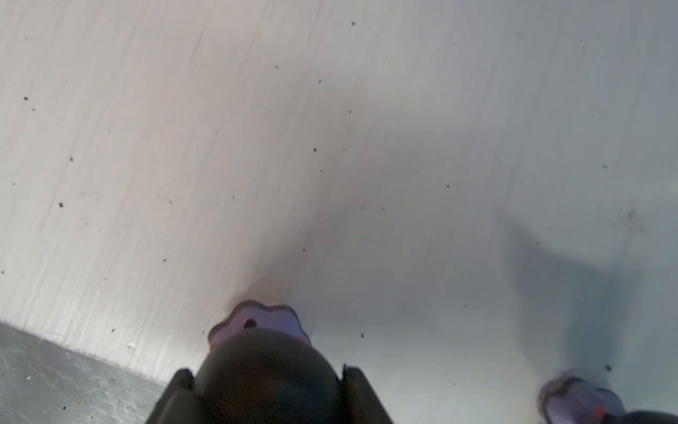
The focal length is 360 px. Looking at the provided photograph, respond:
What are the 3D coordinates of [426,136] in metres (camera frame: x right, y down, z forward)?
(0.030, -0.026, 0.139)

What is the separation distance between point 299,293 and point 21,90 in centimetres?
11.3

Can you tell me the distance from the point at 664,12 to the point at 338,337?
0.173m

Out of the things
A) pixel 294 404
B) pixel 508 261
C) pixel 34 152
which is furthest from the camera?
pixel 508 261

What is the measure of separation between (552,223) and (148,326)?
0.149 meters

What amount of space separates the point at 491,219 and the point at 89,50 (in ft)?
0.499

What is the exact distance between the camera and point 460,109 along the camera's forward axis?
0.142 meters

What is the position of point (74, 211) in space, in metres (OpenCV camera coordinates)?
(-0.087, 0.000, 0.106)

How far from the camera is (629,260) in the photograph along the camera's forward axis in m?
0.163

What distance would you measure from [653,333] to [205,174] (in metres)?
0.176

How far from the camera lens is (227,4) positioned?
11.7 cm

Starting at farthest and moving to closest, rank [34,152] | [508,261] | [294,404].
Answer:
[508,261]
[34,152]
[294,404]

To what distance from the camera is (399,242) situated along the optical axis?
0.450ft

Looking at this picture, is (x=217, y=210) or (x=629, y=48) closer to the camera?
(x=217, y=210)

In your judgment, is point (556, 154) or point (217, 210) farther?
point (556, 154)

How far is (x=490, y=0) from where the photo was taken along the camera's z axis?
14.3cm

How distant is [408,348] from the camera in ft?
0.458

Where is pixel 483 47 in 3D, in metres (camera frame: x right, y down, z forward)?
(0.052, -0.058, 0.143)

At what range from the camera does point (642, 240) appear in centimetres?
16.4

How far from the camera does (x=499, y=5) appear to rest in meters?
0.144

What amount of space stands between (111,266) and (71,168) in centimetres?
3.3

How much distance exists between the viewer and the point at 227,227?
0.393 ft

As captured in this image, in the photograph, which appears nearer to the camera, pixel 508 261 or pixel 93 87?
pixel 93 87
